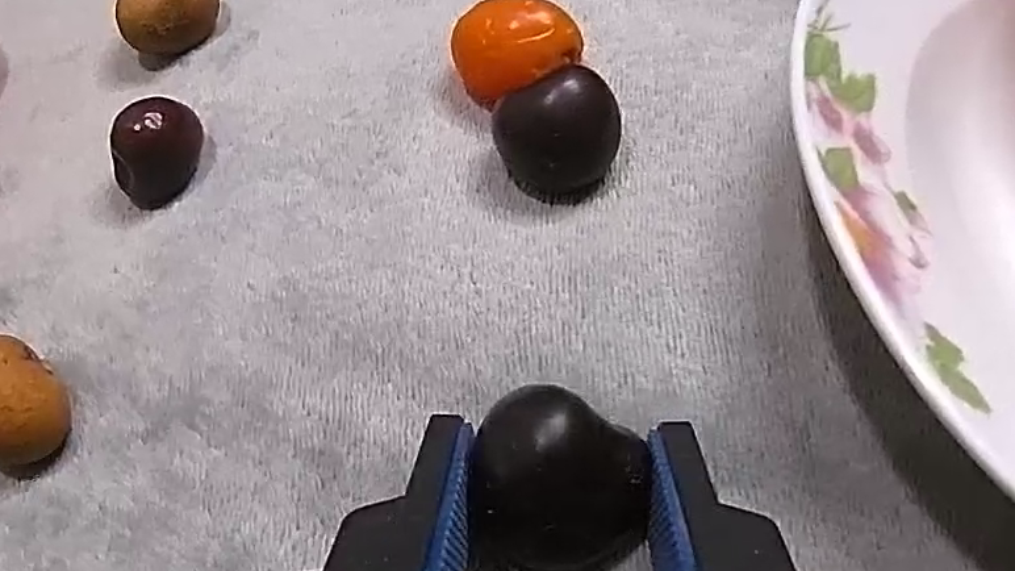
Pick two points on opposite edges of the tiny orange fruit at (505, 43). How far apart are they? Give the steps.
Real size ~ 2.6 cm
Edges: (455, 70), (566, 12)
Size in pixels = sqrt((566 - 455)**2 + (70 - 12)**2) = 125 px
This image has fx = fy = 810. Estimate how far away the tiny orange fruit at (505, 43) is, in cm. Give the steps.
Distance from the camera = focal length * real size / size in pixels = 810 * 2.6 / 125 = 16.8 cm
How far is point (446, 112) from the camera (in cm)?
17.6
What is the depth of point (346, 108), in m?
0.180
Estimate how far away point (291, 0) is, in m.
0.207
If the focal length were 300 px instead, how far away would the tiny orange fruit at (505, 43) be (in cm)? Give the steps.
Distance from the camera = focal length * real size / size in pixels = 300 * 2.6 / 125 = 6.2 cm
